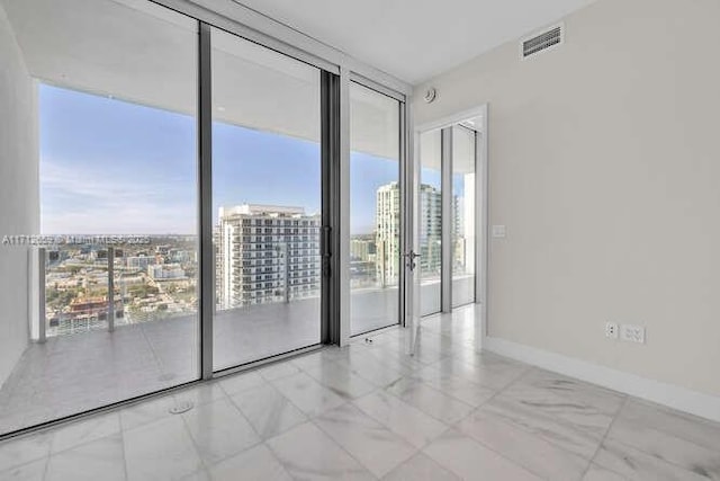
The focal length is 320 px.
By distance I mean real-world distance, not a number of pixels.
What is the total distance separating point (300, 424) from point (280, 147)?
7.75 ft

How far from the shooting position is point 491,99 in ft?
10.3

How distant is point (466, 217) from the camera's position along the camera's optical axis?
5.04 m

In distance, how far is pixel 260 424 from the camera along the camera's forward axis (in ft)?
6.47

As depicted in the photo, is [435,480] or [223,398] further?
[223,398]

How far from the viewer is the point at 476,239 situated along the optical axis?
5.18 meters

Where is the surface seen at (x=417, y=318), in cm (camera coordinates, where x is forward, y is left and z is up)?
(387, -70, -93)

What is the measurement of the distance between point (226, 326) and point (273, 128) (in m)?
1.89

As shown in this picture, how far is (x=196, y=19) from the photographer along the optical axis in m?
2.43

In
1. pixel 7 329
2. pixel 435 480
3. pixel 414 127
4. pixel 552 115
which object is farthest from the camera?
pixel 414 127

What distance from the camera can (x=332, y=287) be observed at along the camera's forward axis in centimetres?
334

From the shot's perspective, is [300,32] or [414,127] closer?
[300,32]

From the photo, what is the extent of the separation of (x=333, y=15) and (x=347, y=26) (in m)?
0.18

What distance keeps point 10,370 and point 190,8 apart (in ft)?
9.18

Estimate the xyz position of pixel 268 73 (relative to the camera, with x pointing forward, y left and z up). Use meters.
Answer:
(3.12, 0.89, 1.61)

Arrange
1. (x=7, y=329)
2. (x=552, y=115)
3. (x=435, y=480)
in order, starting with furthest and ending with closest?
1. (x=552, y=115)
2. (x=7, y=329)
3. (x=435, y=480)

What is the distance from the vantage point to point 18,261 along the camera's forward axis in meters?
2.06

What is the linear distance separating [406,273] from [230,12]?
3094 mm

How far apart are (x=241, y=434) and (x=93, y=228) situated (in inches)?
67.3

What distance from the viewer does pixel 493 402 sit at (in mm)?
2227

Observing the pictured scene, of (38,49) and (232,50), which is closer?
(38,49)

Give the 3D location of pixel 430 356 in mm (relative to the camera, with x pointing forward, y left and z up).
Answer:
(3045, -665, -1096)

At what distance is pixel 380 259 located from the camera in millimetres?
3900
